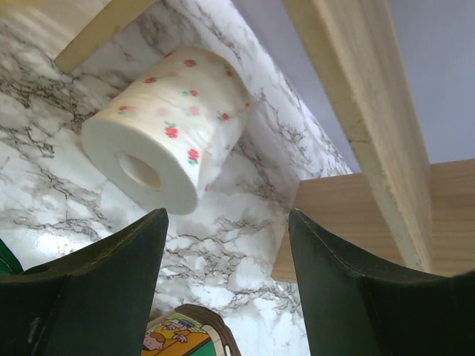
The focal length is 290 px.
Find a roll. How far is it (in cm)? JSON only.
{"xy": [160, 141], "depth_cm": 19.2}
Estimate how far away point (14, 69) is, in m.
0.22
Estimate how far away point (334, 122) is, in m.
0.64
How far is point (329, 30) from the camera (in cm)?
15.0
